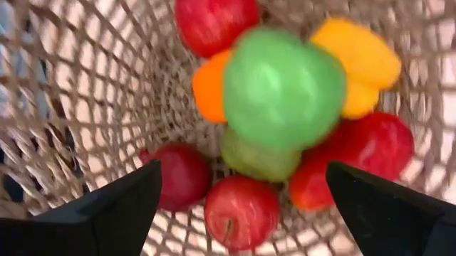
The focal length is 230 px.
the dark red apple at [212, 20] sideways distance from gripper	Left by 2.2 cm.
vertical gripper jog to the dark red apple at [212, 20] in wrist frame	Up by 7.4 cm.
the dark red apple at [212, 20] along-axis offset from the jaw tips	12.2 cm.
